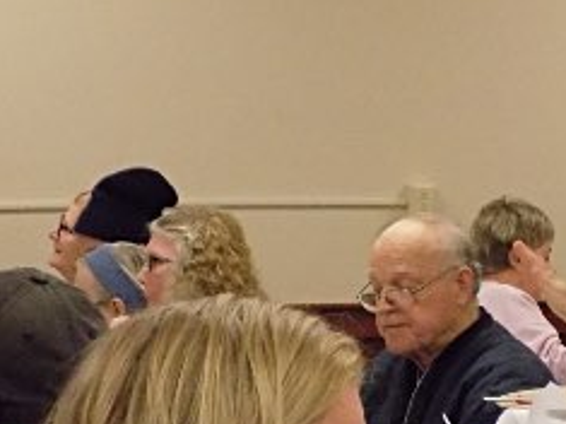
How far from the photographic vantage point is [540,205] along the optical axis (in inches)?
279

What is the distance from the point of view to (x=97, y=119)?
21.8 ft

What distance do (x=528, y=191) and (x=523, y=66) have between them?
19.7 inches

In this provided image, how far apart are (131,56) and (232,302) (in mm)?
5251

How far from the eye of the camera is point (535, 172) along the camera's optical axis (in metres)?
7.08

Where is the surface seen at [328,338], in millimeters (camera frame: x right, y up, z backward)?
(39, -107, -1499)

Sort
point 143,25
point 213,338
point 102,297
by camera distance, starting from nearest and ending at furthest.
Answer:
point 213,338
point 102,297
point 143,25

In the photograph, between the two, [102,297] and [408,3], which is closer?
[102,297]

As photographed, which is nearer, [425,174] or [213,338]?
[213,338]

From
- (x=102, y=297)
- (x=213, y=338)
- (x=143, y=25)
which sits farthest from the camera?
(x=143, y=25)

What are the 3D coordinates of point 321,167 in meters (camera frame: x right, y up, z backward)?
(0.15, 0.17, -6.85)

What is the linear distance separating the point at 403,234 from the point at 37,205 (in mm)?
2935

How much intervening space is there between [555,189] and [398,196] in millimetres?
672

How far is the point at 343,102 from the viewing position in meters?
6.86

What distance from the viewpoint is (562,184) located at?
23.3ft

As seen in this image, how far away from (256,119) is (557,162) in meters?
1.25

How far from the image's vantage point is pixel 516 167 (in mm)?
7049

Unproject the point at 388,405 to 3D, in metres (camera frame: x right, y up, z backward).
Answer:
(0.23, -0.43, -3.89)

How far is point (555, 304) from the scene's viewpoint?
3.52m

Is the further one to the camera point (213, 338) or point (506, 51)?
point (506, 51)

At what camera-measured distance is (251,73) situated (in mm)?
6784

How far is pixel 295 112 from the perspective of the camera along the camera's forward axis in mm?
6825

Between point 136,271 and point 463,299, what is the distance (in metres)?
1.02
